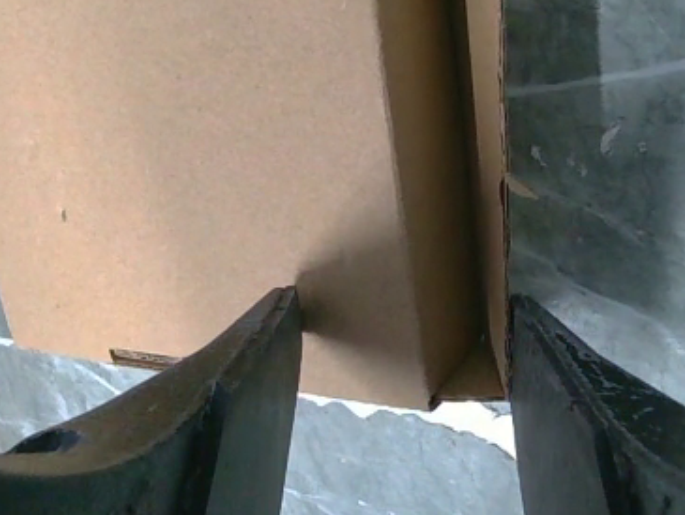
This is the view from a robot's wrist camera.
How far is pixel (x=389, y=412) to pixel (x=40, y=465)?
(A) 235 mm (B) 133 mm
=> B
How far back from the lens is pixel (x=271, y=301)?
(A) 270 mm (B) 135 mm (C) 537 mm
=> B
Is the gap between the camera and pixel (x=518, y=271) smaller than 87 mm?
(A) No (B) Yes
=> A
Relative to the camera, is pixel (x=389, y=412) nearer than pixel (x=40, y=465)?
(A) No (B) Yes
=> A
please estimate depth for pixel (x=648, y=455)
(A) 69 mm (B) 36 mm (C) 132 mm (D) 251 mm
=> A
So how far is pixel (x=173, y=224) from pixel (x=518, y=271)?
(A) 792 mm (B) 167 mm (C) 363 mm (D) 76 mm
=> D
Quick one: depth of pixel (x=395, y=461)?
(A) 398 mm (B) 802 mm (C) 197 mm (D) 1615 mm
=> C
